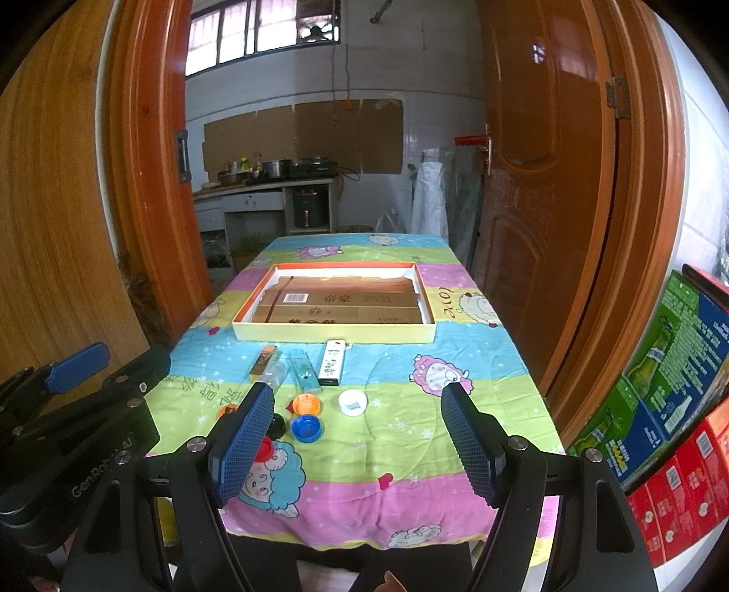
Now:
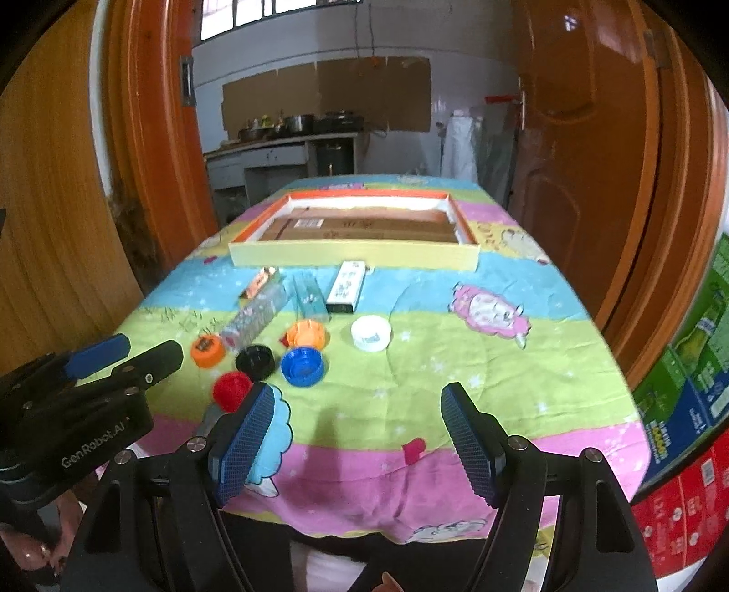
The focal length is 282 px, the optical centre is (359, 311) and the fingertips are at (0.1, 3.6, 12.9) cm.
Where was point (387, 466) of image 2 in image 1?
[368, 491]
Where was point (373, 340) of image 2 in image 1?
[354, 407]
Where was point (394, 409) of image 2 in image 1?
[371, 455]
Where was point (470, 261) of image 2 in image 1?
[428, 335]
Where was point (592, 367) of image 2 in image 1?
[522, 416]
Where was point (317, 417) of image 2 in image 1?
[320, 463]
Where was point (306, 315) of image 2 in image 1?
[304, 389]
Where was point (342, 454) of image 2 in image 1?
[339, 486]
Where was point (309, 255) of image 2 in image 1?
[300, 334]
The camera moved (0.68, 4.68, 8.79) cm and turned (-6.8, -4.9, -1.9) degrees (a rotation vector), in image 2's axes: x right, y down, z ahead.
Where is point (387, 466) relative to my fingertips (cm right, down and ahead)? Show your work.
Same point in image 1: (368, 491)
Lens distortion: too large to triangulate
Estimated depth ~ 14.2 cm
Right of the camera ~ 1.6 cm
Down from the camera ~ 8.7 cm
From the fingertips = (right, down, depth) - fingertips = (1.6, 8.7, 14.2) - (0.1, 3.6, 12.9) = (1.5, 5.1, 1.3) cm
If I closed now, would that point be between the fingertips? no
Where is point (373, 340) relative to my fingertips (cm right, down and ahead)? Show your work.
Same point in image 1: (354, 407)
Lens distortion: too large to triangulate
Estimated depth ~ 21.8 cm
Right of the camera = (x - centre x) * depth / focal length = (373 - 359) * 21.8 / 282 = 1.1 cm
Down from the camera = (y - centre y) * depth / focal length = (340 - 311) * 21.8 / 282 = 2.2 cm
From the fingertips = (right, down, depth) - fingertips = (1.1, 2.2, 21.8) - (0.1, 3.6, 12.9) = (1.0, -1.4, 8.9) cm
If I closed now, would that point be between the fingertips? no
